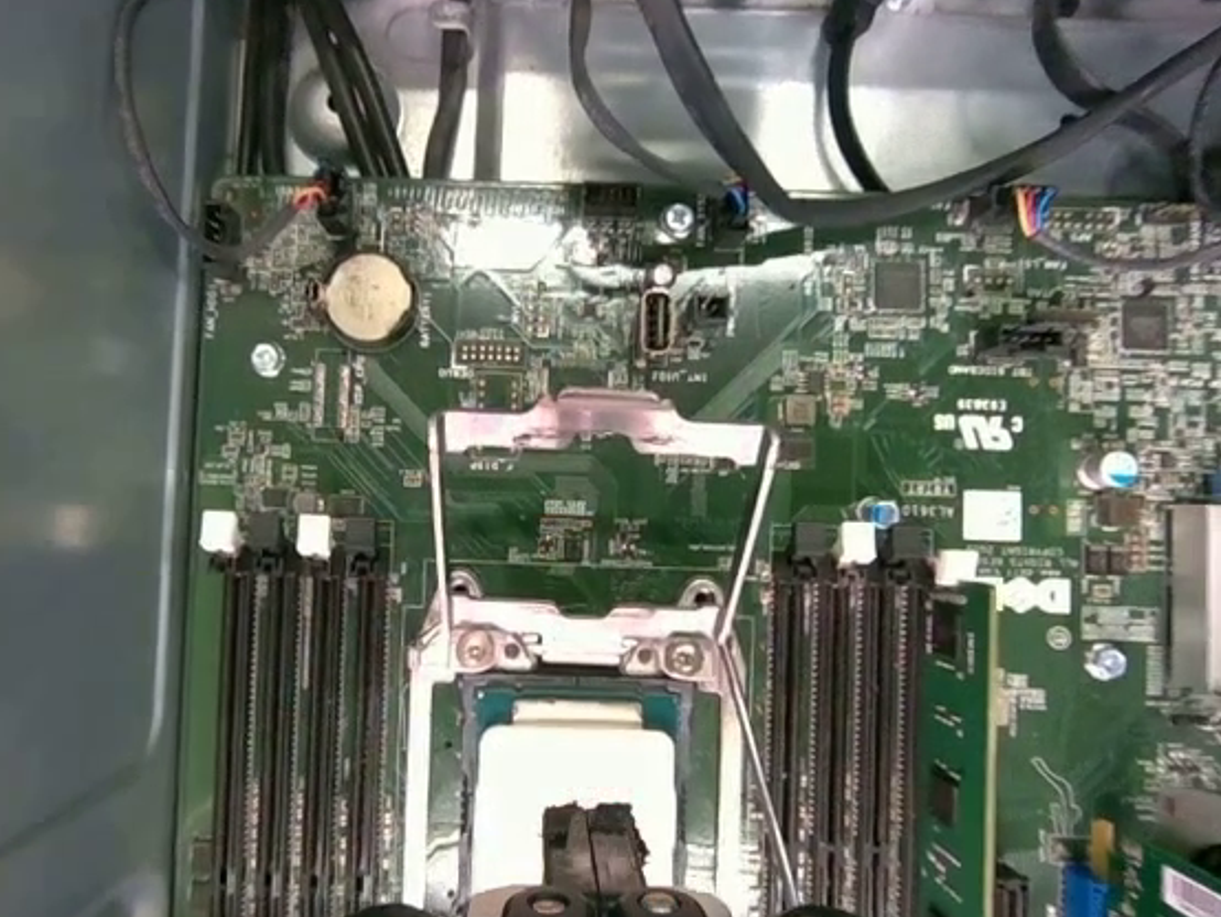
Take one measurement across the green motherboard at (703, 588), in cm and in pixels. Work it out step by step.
Actual size ≈ 22.4 cm
Edge pixels: (189, 584), (1168, 593)
Apparent size = √((1168 − 189)² + (593 − 584)²) = 979 px
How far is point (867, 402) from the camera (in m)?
0.202
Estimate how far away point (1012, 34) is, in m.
0.220
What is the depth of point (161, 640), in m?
0.193
